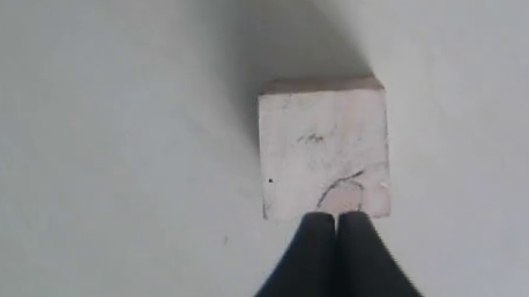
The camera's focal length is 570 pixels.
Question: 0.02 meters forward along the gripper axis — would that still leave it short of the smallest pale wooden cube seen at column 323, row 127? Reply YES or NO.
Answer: YES

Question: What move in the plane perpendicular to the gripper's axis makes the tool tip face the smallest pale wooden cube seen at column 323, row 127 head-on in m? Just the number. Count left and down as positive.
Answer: [+0.002, -0.004]

